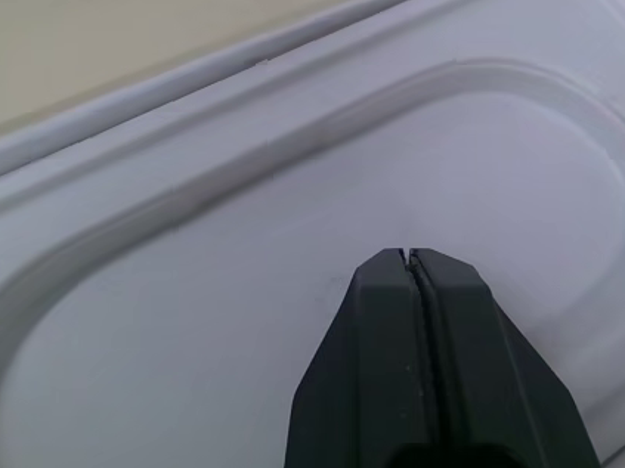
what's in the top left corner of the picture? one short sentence It's a plain beige surface.
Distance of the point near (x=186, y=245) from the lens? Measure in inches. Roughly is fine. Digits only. 4
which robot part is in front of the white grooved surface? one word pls Gripper
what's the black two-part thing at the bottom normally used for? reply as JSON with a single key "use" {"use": "grasping and holding objects"}
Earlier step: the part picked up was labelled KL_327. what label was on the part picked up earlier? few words It was KL_327
